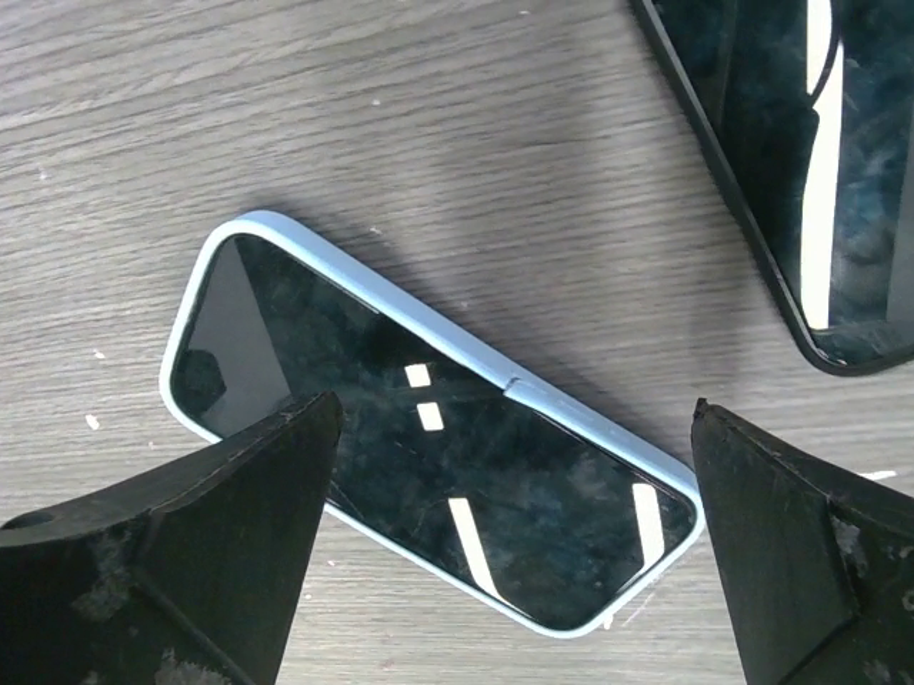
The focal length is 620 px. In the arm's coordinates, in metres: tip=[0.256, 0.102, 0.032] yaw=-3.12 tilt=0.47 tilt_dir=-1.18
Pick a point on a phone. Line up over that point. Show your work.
Phone: at (491, 478)
Going straight down, the gripper lands at: (519, 392)
Error right in the picture ≈ -0.008 m
Error up in the picture ≈ -0.031 m
Picture right, in the arm's axes = (cos(yaw), sin(yaw)) = (cos(-3.12), sin(-3.12)) = (-1.000, -0.022)
Picture up, in the arm's axes = (-sin(yaw), cos(yaw)) = (0.022, -1.000)
Move = error right × picture right + error up × picture up = -0.008 × (-1.000, -0.022) + (-0.031) × (0.022, -1.000) = (0.007, 0.031) m
New position = tip + move = (0.256, 0.102) + (0.007, 0.031) = (0.263, 0.133) m
Length of the move = √(0.007² + 0.031²) = 0.032 m
Lined up before the move (within 0.02 m)? 0.032 ≥ 0.02, so no
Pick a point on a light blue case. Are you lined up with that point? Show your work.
Light blue case: at (264, 224)
Going straight down, the gripper lands at: (519, 392)
Error right in the picture ≈ -0.063 m
Error up in the picture ≈ 0.040 m
Picture right, in the arm's axes = (cos(yaw), sin(yaw)) = (cos(-3.12), sin(-3.12)) = (-1.000, -0.022)
Picture up, in the arm's axes = (-sin(yaw), cos(yaw)) = (0.022, -1.000)
Move = error right × picture right + error up × picture up = -0.063 × (-1.000, -0.022) + 0.040 × (0.022, -1.000) = (0.064, -0.039) m
New position = tip + move = (0.256, 0.102) + (0.064, -0.039) = (0.320, 0.063) m
Length of the move = √(0.064² + (-0.039)²) = 0.075 m
Lined up (within 0.02 m)? 0.075 ≥ 0.02, so no
